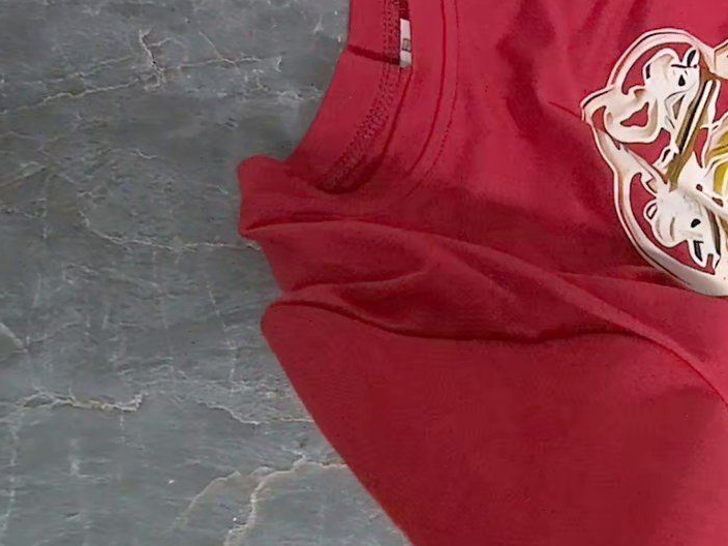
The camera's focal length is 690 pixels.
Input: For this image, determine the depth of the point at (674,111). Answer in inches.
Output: 11.2 inches
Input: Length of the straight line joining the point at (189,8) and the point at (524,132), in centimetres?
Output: 14.0 centimetres
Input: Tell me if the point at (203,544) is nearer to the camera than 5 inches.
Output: no
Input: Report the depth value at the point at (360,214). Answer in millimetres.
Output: 278 millimetres
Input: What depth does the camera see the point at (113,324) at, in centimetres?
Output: 29.0 centimetres
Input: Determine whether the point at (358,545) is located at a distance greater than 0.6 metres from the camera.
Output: no
